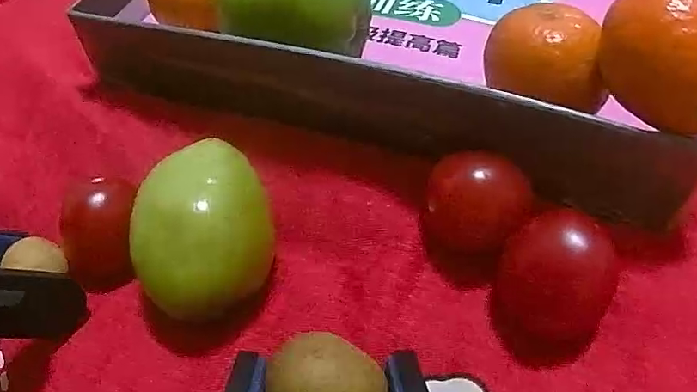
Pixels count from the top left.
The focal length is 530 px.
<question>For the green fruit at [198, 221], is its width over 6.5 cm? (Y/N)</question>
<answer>N</answer>
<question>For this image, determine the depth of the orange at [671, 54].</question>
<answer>roughly 10.2 cm</answer>
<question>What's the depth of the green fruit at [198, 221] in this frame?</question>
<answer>roughly 12.6 cm</answer>
